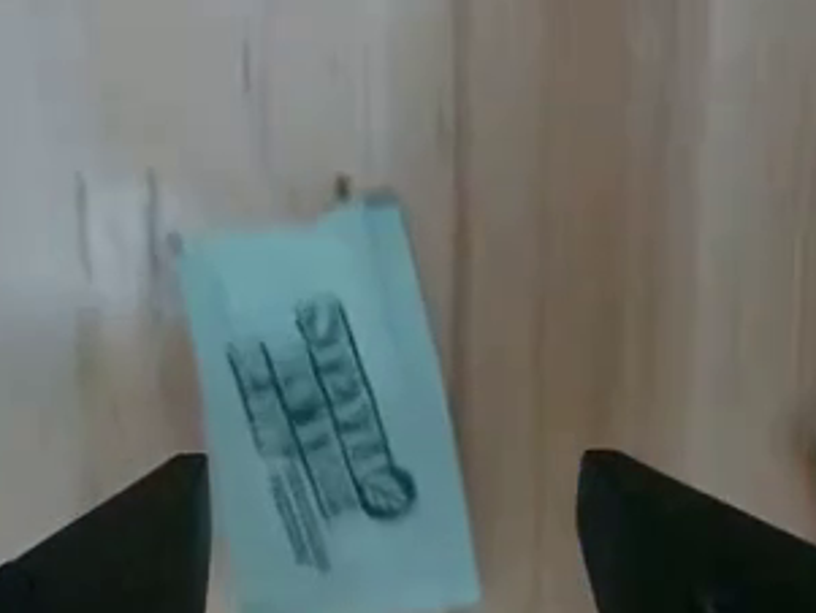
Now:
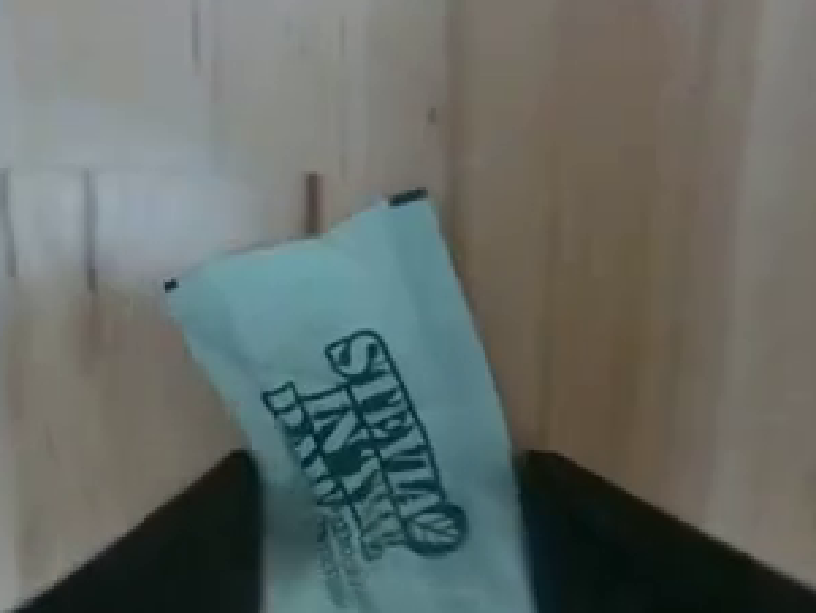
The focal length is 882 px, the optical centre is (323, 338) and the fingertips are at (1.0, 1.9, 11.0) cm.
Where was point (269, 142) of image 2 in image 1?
[308, 150]
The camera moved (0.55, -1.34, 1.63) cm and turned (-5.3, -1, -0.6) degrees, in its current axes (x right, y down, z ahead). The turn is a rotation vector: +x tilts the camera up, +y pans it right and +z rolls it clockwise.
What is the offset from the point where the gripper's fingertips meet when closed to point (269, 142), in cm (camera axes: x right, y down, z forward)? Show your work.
Same point in image 1: (308, 150)
Lens distortion: small
With the camera's turn undone = (308, 150) rotated by (5.3, 1, 0.6) degrees = (326, 63)
Shift in y = 63 - 142 = -79 px
Pixels from centre = 63 - 338 = -275 px
Depth = (focal length * move down - pixels from centre * move ahead) / shift = (882 * (-1.34) - (-275) * 1.63) / (-79) = (-1181.88 - (-448.25)) / (-79) = -733.63 / (-79) = 9.3 cm
Right of the camera = (x - centre x) * depth / focal length = (269 - 323) * 9.3 / 882 = -0.6 cm
Down from the camera = (y - centre y) * depth / focal length = (142 - 338) * 9.3 / 882 = -2.1 cm
Offset = (right, down, depth) - fingertips = (-0.6, -2.1, 9.3) - (1.0, 1.9, 11.0) = (-1.6, -4.0, -1.7) cm
Between the fingers? no
